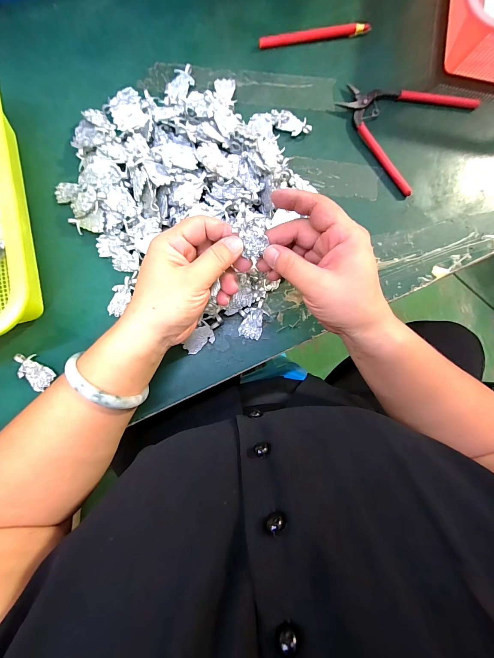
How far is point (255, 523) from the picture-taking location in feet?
0.483

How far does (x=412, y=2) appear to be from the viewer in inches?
14.42

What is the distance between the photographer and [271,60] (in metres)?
0.346

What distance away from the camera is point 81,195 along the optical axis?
0.290 m

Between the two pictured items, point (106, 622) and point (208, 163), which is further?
point (208, 163)

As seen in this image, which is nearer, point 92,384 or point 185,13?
point 92,384

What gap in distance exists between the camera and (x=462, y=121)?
349mm

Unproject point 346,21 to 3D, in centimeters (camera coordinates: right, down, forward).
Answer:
(12.6, -38.9, 35.8)

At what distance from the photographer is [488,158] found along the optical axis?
13.47 inches

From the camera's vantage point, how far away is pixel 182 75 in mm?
331

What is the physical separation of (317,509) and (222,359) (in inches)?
6.80

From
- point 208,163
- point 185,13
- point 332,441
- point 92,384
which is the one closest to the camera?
point 332,441

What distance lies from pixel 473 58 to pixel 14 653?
604mm

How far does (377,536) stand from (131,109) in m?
0.439

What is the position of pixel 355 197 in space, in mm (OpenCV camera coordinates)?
(126, -153, 330)

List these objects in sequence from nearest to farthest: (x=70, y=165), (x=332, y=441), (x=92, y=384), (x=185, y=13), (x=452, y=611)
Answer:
(x=452, y=611) < (x=332, y=441) < (x=92, y=384) < (x=70, y=165) < (x=185, y=13)

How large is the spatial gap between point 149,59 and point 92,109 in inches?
3.82

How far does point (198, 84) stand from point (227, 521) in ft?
1.431

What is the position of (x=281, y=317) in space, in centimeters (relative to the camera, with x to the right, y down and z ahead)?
(3.7, -1.3, 30.5)

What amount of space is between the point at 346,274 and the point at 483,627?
0.607 feet

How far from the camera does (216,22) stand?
34.9 cm

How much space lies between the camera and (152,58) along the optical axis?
1.114 feet

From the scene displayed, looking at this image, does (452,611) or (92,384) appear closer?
(452,611)
